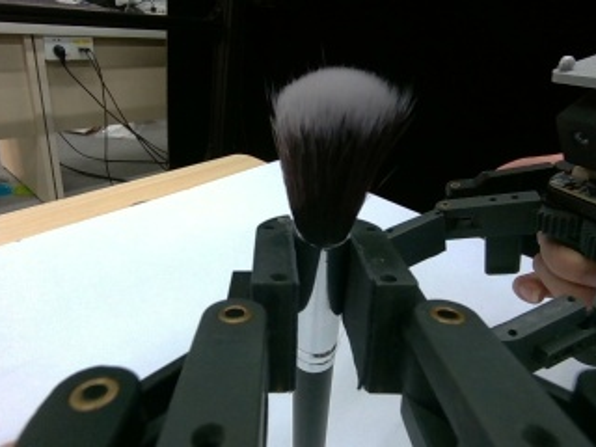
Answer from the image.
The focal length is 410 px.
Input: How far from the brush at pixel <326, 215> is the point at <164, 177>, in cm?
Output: About 54 centimetres, straight-line.
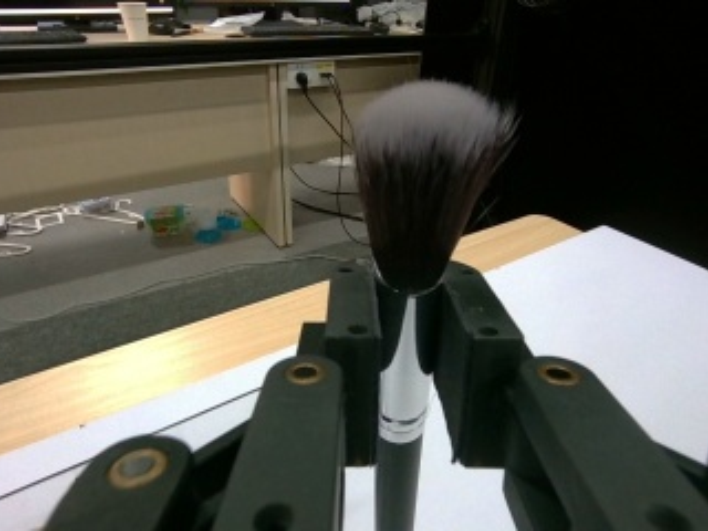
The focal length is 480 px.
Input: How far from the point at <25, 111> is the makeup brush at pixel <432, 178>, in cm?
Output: About 158 centimetres, straight-line.
